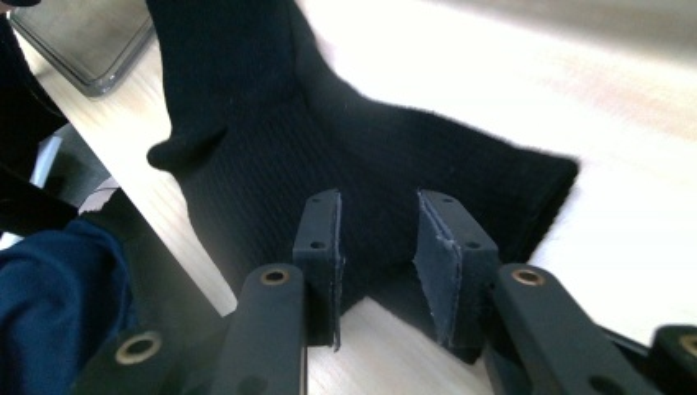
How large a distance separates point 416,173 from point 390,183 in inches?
0.40

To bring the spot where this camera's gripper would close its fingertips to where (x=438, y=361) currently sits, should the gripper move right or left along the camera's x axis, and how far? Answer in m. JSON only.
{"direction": "right", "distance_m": 0.021}

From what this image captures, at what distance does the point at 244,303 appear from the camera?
0.062 meters

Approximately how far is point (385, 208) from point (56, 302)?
25.3 centimetres

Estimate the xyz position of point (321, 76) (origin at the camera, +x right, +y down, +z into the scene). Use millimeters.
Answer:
(-13, -60, 178)

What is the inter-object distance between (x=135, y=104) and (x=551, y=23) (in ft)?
0.817

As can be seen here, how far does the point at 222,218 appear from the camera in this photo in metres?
0.166

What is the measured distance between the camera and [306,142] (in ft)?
0.537

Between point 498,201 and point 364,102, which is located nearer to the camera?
point 498,201

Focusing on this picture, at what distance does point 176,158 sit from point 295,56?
0.084 metres

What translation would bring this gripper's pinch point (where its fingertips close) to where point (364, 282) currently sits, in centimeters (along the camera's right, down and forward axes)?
(-0.4, 2.1, 0.1)

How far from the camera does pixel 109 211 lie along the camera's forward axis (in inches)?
13.13

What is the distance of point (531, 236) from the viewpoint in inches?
3.86

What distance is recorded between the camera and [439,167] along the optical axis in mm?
121

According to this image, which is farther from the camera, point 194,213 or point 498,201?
point 194,213

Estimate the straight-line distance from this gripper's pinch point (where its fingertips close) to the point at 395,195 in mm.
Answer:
16

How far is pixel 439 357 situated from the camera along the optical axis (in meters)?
0.116

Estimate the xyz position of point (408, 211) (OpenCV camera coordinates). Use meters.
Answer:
(0.020, 0.005, 0.117)

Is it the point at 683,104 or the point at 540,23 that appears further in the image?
the point at 540,23

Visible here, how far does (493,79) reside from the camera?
140 millimetres

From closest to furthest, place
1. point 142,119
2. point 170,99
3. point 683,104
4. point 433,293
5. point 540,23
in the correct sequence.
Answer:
point 433,293, point 683,104, point 540,23, point 170,99, point 142,119

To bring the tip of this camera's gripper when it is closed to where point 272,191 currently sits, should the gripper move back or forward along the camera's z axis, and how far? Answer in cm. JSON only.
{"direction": "forward", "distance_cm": 4.7}

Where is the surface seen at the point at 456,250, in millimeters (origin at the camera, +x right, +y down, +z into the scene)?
(22, 11, 73)

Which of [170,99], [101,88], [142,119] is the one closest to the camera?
[170,99]

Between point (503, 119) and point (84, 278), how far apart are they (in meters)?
0.294

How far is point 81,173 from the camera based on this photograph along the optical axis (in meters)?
1.416

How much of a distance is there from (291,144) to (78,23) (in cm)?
30.9
